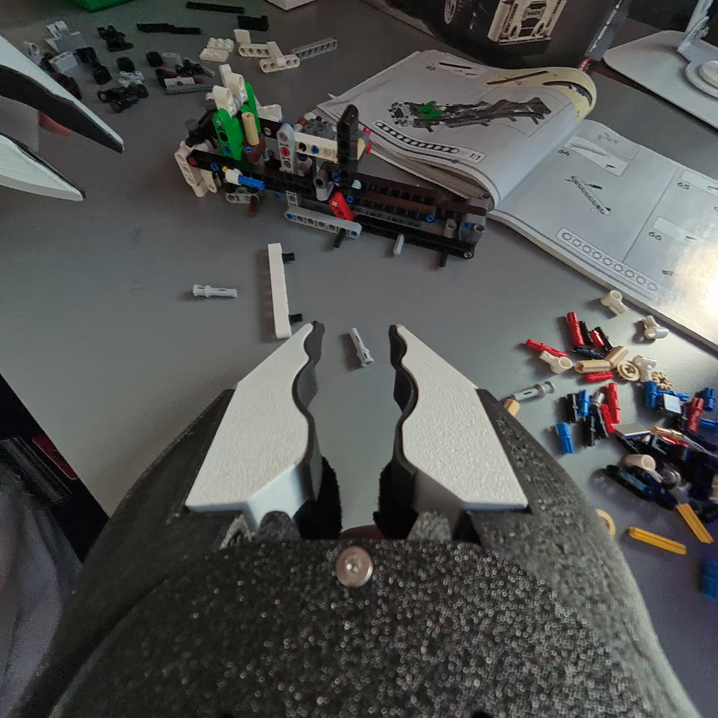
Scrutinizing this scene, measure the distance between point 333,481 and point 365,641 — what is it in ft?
0.358

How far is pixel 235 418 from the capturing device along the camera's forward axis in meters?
0.083

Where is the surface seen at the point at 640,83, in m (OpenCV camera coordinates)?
(0.305, -0.298, 0.326)

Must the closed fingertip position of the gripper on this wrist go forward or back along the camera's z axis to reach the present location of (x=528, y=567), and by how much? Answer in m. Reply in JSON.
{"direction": "back", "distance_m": 0.100}

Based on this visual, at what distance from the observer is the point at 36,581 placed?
0.199 m

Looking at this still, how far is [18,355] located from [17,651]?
0.175 m

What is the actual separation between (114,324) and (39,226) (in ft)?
0.338

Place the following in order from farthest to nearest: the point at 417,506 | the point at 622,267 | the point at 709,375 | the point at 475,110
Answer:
the point at 475,110 > the point at 622,267 > the point at 709,375 > the point at 417,506

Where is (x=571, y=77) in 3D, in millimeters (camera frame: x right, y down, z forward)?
(186, -246, 263)

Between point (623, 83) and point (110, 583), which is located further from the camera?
point (623, 83)

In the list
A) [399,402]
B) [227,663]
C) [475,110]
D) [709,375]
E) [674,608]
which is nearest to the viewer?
[227,663]

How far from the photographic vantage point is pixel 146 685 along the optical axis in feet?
0.126

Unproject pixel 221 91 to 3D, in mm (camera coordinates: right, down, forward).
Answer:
(-78, -151, 170)

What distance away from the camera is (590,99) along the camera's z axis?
266 mm

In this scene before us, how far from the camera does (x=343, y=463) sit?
0.152m

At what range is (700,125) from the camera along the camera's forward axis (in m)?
0.302

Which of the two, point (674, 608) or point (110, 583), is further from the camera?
point (674, 608)

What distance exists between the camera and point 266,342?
17.7cm

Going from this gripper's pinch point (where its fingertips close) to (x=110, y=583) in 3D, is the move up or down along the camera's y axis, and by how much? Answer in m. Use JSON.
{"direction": "down", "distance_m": 0.053}

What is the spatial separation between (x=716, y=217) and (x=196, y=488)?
1.288ft

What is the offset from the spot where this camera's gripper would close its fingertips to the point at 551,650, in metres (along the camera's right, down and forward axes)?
(0.027, 0.055, -0.111)

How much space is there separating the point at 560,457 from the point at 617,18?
39.7cm

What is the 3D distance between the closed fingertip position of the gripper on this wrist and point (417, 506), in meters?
0.096

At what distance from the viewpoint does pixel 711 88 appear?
319 mm

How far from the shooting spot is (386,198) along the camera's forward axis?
20.4 cm

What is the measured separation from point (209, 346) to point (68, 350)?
0.076 m
